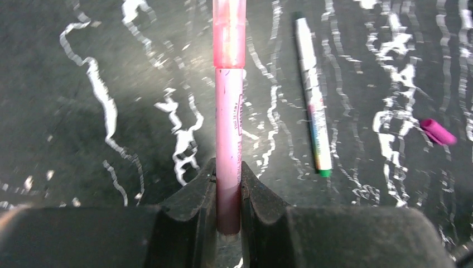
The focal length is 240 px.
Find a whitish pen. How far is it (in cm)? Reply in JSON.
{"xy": [311, 100], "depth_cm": 19.2}
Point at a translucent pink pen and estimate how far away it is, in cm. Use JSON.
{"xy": [228, 140], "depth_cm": 10.2}
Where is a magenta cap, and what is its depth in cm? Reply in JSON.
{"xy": [437, 132], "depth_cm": 24.6}
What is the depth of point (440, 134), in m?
0.247
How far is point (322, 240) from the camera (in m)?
0.031
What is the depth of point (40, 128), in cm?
14.0
